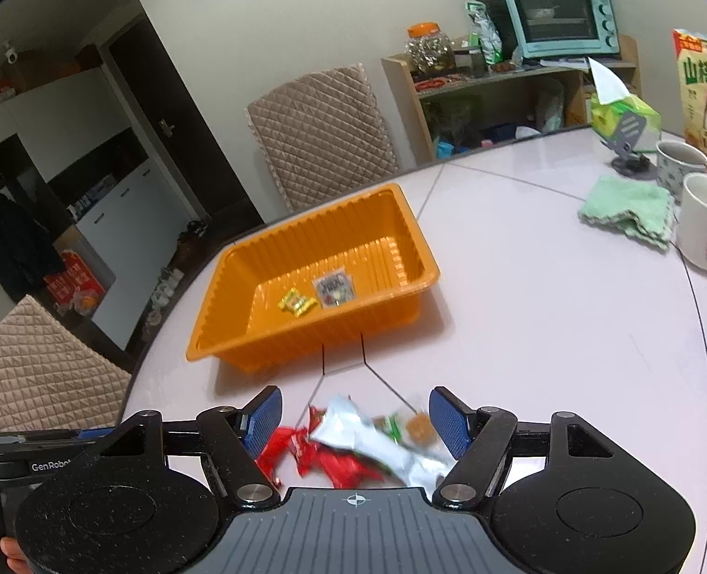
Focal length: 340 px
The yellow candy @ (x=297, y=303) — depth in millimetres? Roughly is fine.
roughly 423 mm
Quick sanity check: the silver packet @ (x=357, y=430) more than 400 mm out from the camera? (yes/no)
no
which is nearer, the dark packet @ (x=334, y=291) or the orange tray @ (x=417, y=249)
the orange tray
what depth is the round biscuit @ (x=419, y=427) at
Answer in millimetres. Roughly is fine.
roughly 248 mm
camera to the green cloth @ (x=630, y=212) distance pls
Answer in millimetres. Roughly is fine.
roughly 302 mm
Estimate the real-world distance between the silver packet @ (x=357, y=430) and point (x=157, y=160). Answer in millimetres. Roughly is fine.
roughly 3249 mm
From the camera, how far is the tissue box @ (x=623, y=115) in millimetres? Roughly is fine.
roughly 373 mm
